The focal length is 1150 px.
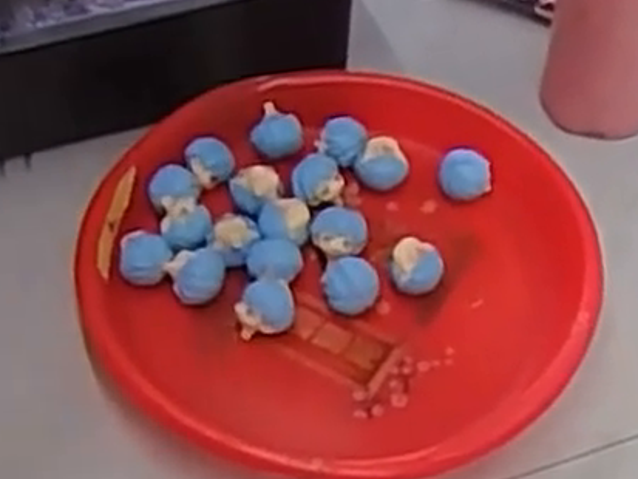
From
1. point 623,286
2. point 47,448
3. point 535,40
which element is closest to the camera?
point 47,448

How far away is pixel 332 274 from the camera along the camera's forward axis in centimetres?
57.3

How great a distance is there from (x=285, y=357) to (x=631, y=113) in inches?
9.46

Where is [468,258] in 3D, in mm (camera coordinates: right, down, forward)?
(78, 10, 604)

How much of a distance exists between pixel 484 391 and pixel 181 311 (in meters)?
0.154

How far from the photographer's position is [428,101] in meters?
0.639

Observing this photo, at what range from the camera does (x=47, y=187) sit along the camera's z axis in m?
0.632

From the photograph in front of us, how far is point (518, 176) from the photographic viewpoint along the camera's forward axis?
0.619 m

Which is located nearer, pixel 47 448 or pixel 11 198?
pixel 47 448

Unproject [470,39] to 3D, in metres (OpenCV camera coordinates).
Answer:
(0.097, -0.129, 0.741)

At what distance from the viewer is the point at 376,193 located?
0.627 metres

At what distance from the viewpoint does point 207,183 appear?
2.049 ft

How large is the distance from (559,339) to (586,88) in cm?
16.7

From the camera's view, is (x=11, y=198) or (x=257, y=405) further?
(x=11, y=198)

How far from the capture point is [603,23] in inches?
23.89

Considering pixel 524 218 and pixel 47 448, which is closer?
pixel 47 448

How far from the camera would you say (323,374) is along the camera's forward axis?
558mm

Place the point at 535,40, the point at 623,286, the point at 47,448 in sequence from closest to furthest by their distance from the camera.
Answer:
the point at 47,448 → the point at 623,286 → the point at 535,40

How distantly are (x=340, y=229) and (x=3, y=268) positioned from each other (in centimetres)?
17.8

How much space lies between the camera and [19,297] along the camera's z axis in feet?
1.933

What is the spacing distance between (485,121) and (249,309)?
0.173 metres

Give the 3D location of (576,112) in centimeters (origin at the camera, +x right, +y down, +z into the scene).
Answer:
(14.5, -7.2, 65.2)

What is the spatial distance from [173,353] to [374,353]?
98mm
